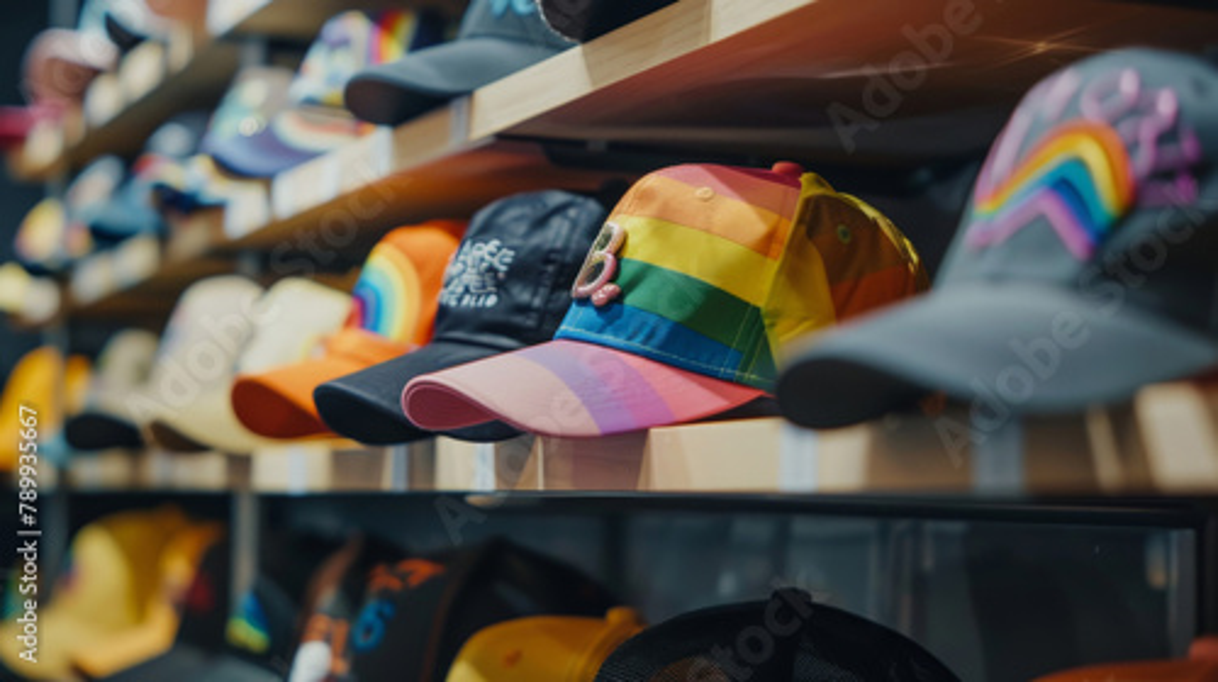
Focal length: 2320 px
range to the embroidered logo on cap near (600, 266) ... 1.18m
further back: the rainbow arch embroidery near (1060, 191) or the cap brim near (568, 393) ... The cap brim
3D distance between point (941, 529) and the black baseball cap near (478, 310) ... 0.38m
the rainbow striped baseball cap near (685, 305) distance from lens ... 1.14m
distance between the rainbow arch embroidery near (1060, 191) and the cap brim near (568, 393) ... 0.30m
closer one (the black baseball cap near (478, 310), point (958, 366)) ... Point (958, 366)
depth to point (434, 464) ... 1.32m
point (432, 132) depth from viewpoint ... 1.41m
